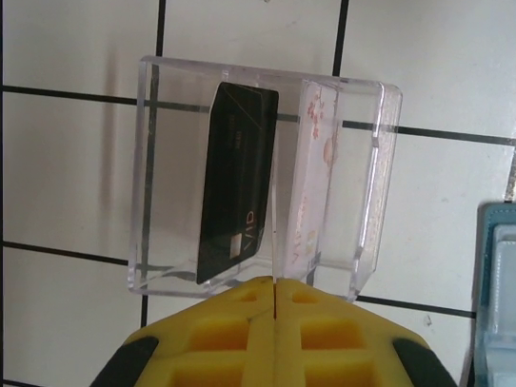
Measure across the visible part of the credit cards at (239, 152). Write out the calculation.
Physical size ≈ 8.5 cm
Endpoints: (225, 271), (247, 86)
Size in the image = √((247 - 225)² + (271 - 86)²) = 186 px
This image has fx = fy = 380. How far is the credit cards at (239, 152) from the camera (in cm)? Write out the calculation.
Distance = focal length · physical size / size in the image = 380 · 8.5 / 186 = 17.4 cm
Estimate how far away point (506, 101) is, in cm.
19.6
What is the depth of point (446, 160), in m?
0.203
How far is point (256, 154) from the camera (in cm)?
18.3
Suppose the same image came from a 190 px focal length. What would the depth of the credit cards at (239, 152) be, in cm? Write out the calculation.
Distance = focal length · physical size / size in the image = 190 · 8.5 / 186 = 8.7 cm
